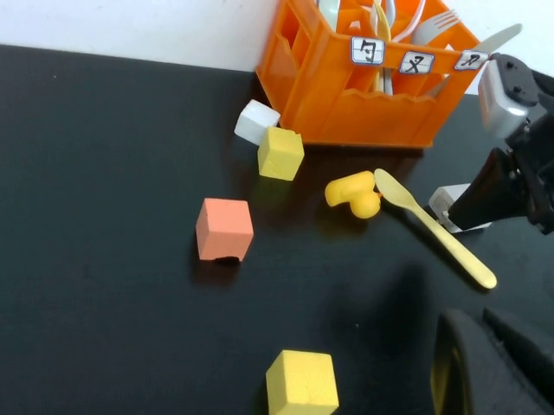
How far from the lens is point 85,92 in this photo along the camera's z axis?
0.522 metres

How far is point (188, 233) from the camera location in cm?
44.2

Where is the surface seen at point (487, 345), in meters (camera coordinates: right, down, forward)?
(0.037, 0.023, 0.092)

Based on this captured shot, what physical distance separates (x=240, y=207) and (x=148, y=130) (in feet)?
0.482

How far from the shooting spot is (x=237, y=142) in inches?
21.54

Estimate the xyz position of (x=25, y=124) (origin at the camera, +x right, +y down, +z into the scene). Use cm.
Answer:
(-21.9, -7.9, 46.6)

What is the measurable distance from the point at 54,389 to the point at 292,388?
5.79 inches

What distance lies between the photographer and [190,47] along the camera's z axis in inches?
23.64

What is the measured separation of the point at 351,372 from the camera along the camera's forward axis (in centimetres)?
40.2

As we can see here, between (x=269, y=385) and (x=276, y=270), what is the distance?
10.9cm

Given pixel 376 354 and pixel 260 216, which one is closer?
pixel 376 354

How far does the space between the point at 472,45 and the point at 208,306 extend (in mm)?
416

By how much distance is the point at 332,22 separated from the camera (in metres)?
0.520

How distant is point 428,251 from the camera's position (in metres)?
0.527

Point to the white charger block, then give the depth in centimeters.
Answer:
(446, 201), 55.3 centimeters

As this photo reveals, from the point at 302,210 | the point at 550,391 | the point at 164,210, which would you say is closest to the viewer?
the point at 550,391

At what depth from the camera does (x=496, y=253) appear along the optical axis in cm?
56.0

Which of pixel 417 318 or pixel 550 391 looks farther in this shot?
pixel 417 318
